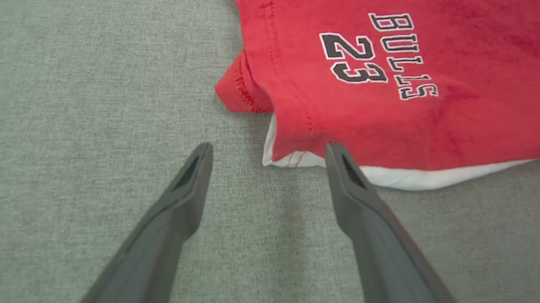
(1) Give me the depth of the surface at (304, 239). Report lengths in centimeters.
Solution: about 12.1 cm
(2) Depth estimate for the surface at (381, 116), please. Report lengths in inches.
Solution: about 4.9 in
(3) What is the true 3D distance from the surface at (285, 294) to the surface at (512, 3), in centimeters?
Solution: about 20.5 cm
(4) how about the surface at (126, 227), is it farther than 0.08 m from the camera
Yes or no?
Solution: yes
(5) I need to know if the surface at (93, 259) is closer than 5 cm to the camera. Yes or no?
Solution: no
